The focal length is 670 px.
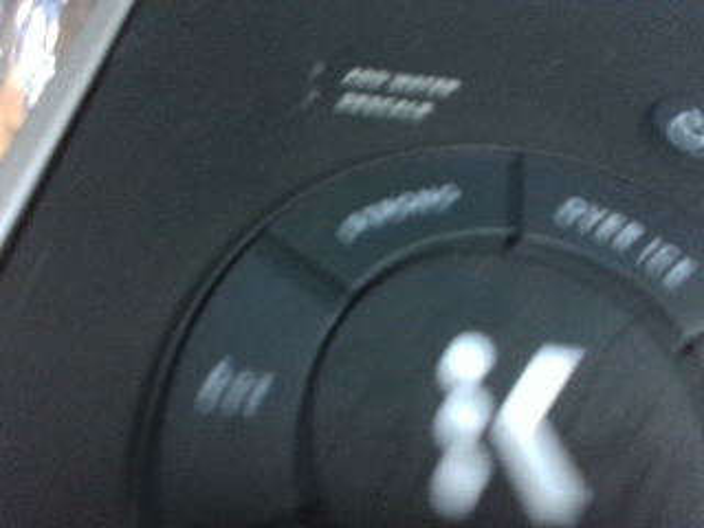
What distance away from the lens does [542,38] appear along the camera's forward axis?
0.100m

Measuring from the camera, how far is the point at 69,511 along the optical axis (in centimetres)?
6.2

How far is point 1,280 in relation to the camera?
0.074m

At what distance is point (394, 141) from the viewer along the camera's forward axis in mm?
88

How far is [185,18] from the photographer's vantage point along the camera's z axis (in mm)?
98

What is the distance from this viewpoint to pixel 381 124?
8.9cm

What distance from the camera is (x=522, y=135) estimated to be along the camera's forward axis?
90 mm

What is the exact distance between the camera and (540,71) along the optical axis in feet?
0.316

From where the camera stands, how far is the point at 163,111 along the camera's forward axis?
8.8 cm
